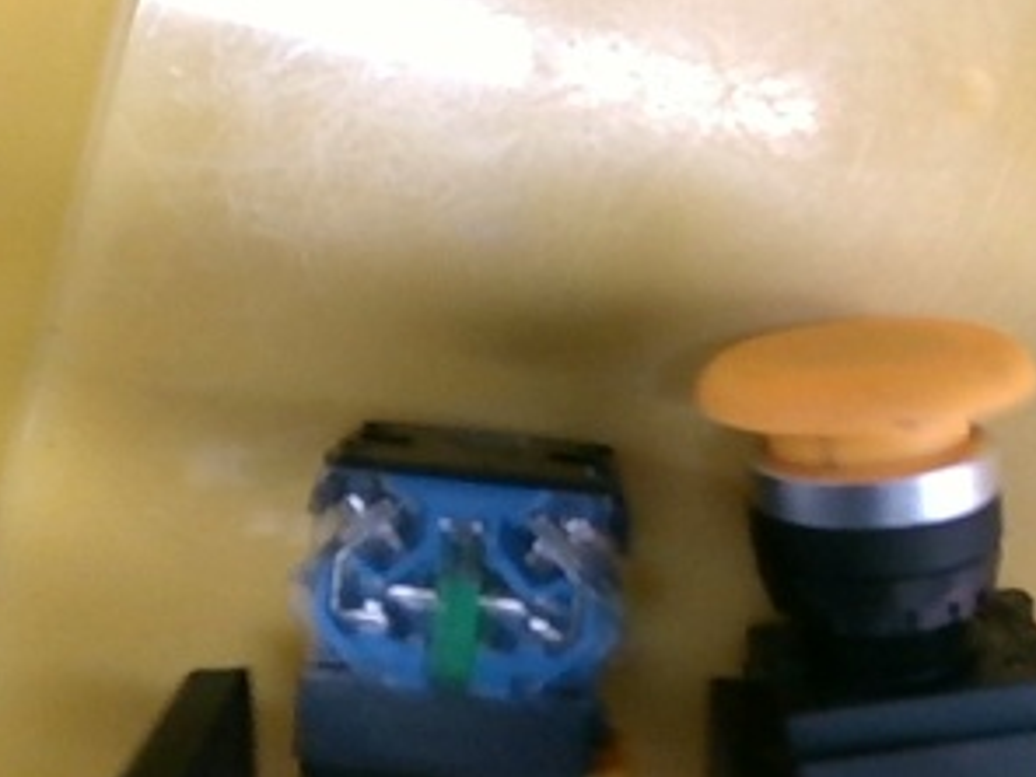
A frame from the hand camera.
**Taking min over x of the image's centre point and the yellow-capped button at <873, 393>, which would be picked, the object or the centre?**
the centre

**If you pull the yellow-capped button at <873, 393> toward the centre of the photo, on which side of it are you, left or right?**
left

